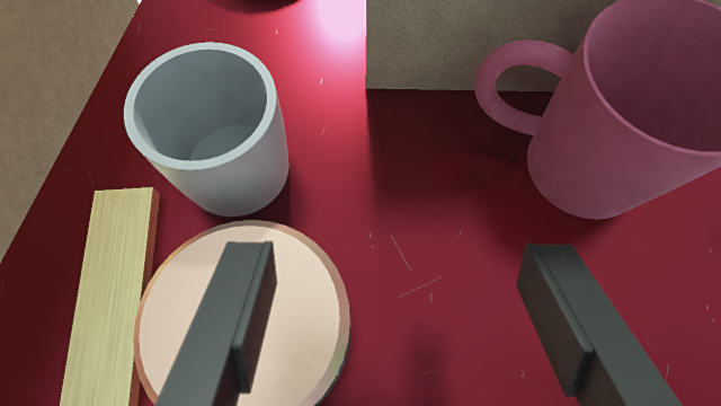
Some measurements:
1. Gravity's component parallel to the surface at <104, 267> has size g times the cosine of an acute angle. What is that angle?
approx. 90 degrees
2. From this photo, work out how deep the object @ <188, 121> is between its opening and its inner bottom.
approx. 2.2 in
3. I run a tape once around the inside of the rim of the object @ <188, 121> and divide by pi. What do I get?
approx. 2.1 in
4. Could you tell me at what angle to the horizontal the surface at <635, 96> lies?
approx. 85 degrees
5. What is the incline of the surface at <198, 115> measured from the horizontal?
approx. 86 degrees
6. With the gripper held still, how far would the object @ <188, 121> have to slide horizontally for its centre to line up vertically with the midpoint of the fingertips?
approx. 4.2 in
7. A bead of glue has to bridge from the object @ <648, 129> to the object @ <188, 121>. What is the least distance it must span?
approx. 3.6 in
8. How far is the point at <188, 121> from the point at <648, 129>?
approx. 9.2 in
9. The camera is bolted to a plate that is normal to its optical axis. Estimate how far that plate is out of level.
approx. 22 degrees
